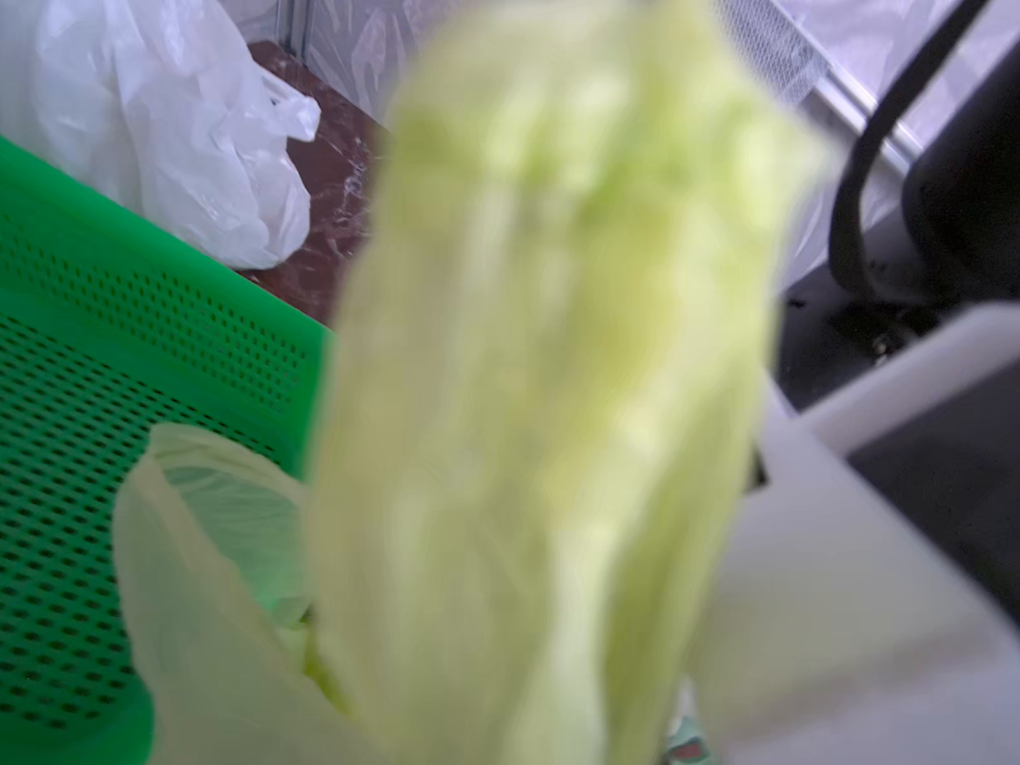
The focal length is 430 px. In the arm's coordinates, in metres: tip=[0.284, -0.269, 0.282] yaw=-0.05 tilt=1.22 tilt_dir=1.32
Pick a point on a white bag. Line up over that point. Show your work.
White bag: pixel (152, 132)
Going straight down, the gripper lands at: (342, 716)
Offset right in the picture ≈ -0.210 m
Offset up in the picture ≈ 0.256 m
Picture right, in the arm's axes = (cos(yaw), sin(yaw)) = (cos(-0.05), sin(-0.05)) = (0.999, -0.050)
Picture up, in the arm's axes = (-sin(yaw), cos(yaw)) = (0.050, 0.999)
Move = offset right × picture right + offset up × picture up = -0.210 × (0.999, -0.050) + 0.256 × (0.050, 0.999) = (-0.197, 0.266) m
New position = tip + move = (0.284, -0.269) + (-0.197, 0.266) = (0.087, -0.003) m
Distance to move = √((-0.197)² + 0.266²) = 0.331 m
Lined up to begin with (within 0.02 m)? 0.331 ≥ 0.02, so no
